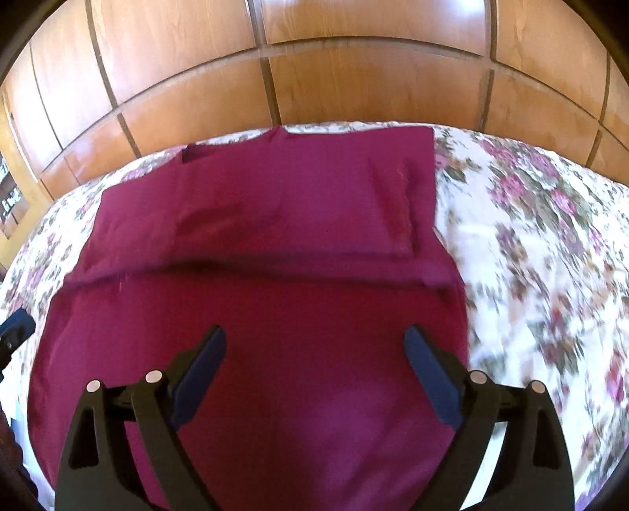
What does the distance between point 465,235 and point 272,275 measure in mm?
150

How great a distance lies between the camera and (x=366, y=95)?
0.329 metres

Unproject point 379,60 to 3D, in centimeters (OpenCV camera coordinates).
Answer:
(10.4, -32.3, 27.2)

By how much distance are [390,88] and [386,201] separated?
300mm

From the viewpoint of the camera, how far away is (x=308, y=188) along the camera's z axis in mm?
171

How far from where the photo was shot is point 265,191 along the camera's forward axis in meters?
0.174

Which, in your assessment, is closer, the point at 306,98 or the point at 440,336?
the point at 440,336

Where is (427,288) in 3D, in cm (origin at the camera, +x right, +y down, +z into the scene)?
(6.5, 1.5, 12.8)

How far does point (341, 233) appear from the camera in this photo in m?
0.150

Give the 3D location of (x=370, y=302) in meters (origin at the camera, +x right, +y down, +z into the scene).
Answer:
(0.031, 0.022, 0.129)

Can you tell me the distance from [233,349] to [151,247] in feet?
0.374

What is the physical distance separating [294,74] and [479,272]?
1.286 ft

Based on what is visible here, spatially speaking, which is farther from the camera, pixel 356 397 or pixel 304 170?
pixel 304 170

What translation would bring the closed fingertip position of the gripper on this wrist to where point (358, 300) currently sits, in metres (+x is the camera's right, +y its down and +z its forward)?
(0.023, -0.016, 0.002)

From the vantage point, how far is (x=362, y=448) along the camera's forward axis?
0.288ft

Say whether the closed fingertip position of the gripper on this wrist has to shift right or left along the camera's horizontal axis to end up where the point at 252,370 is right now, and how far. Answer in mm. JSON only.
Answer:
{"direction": "left", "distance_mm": 34}

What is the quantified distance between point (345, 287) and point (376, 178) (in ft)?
0.294

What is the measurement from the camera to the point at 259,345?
12.4 centimetres

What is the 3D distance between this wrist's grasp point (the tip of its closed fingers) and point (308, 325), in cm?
0.6

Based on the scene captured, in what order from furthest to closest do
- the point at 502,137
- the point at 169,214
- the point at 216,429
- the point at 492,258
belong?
the point at 502,137 → the point at 169,214 → the point at 492,258 → the point at 216,429

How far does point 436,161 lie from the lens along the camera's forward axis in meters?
0.222

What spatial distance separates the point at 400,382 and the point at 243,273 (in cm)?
11.3

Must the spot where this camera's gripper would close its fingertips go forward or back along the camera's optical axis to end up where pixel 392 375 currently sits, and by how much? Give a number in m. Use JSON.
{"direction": "back", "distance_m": 0.023}

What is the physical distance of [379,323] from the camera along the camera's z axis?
12.2cm

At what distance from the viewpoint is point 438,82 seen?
278 millimetres

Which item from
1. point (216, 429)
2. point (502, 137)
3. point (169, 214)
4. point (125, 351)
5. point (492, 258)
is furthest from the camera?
point (502, 137)

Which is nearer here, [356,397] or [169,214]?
[356,397]
